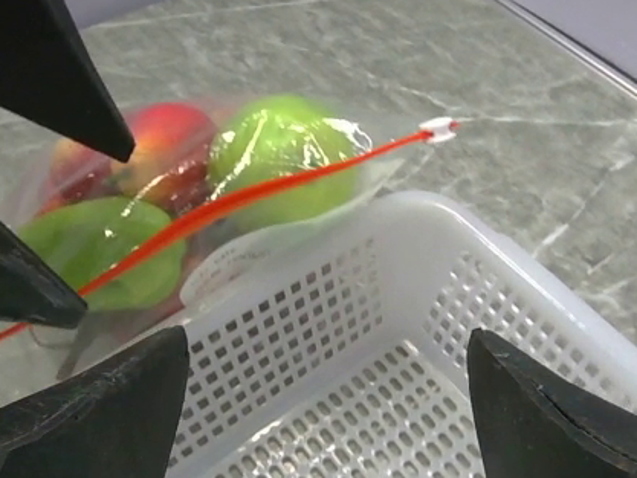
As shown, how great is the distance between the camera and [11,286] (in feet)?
0.633

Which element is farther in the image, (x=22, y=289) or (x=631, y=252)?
(x=631, y=252)

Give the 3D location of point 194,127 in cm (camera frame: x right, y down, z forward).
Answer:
(-6.4, -5.8, 32.0)

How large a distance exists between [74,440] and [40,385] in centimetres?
34.8

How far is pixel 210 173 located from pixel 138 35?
38.7 cm

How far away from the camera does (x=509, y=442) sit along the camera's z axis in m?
0.108

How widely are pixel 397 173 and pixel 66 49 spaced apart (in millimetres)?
317

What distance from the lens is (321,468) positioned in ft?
1.185

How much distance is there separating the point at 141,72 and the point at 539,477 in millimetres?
573

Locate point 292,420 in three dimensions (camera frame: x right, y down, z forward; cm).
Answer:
(-1.6, 11.6, 38.0)

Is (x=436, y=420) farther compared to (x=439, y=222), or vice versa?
(x=436, y=420)

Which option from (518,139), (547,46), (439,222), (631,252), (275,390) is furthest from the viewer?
(547,46)

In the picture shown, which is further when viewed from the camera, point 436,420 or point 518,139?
point 518,139

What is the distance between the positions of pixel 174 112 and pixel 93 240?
0.084m

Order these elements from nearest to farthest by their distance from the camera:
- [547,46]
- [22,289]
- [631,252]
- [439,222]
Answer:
[22,289], [439,222], [631,252], [547,46]

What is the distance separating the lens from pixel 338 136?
0.980 feet

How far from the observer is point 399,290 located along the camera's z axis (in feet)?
1.299

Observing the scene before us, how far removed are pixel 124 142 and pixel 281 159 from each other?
0.072 meters

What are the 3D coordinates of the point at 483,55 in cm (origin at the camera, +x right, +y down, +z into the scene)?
(16.7, -18.5, 60.9)

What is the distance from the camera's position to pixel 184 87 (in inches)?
22.71

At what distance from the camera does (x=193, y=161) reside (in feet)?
1.010

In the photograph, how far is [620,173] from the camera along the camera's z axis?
1.673ft

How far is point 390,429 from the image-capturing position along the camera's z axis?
375mm
